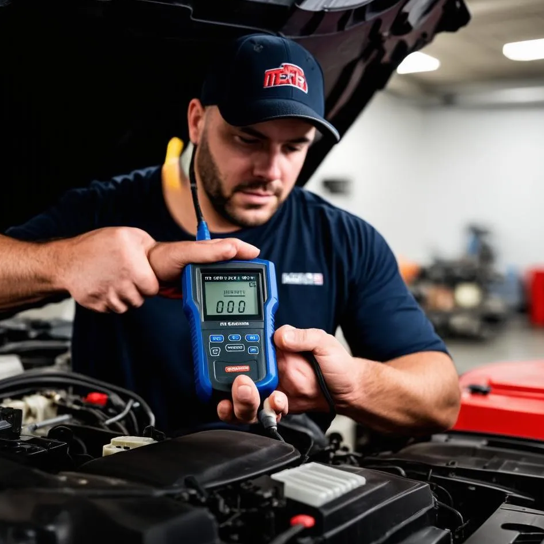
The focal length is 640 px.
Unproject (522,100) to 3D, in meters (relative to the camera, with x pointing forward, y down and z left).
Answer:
(7.03, -1.90, -2.78)

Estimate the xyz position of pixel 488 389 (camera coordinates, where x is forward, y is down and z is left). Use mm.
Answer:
(1252, 231, -429)

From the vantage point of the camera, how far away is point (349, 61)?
1.43 m

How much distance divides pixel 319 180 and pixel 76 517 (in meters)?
5.47

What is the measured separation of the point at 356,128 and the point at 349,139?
24cm

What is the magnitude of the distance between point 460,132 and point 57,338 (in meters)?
7.15

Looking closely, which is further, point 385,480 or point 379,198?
point 379,198

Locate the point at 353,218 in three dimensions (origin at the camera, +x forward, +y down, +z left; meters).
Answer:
(1.45, -0.12, -0.19)

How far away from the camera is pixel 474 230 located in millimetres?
7584

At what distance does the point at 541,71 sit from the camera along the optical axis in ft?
20.0

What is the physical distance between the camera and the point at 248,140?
4.01 ft

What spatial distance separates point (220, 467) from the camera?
1.98ft

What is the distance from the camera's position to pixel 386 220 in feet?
23.7

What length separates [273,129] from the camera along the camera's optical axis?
119 cm

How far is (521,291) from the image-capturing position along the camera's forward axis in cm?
748

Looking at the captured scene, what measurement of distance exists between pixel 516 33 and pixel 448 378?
146 inches

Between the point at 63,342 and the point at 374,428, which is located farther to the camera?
the point at 63,342

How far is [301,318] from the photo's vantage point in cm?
132

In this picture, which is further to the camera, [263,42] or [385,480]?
[263,42]

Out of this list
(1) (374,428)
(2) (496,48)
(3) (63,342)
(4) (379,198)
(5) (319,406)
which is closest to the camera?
(5) (319,406)

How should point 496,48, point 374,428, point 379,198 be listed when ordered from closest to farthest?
point 374,428
point 496,48
point 379,198

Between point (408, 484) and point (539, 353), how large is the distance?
5.03m

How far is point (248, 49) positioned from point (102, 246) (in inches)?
20.5
